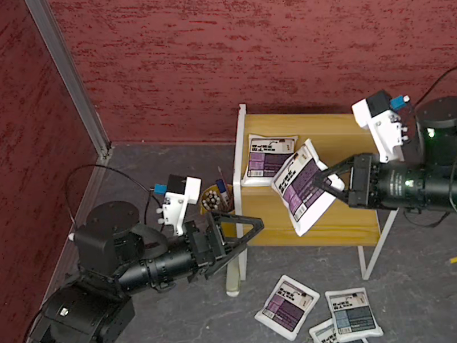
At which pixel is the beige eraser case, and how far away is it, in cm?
(233, 270), 92.8 cm
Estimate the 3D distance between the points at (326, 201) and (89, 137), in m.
0.922
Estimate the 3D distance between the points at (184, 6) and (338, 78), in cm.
42.1
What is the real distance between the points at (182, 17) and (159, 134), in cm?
39.5
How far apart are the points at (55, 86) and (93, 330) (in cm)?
80.0
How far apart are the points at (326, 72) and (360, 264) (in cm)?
49.5
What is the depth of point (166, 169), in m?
1.196
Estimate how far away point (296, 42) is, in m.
1.002
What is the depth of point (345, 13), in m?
0.947
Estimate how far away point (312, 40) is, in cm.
99.7
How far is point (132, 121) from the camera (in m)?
1.206
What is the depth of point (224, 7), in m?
0.935
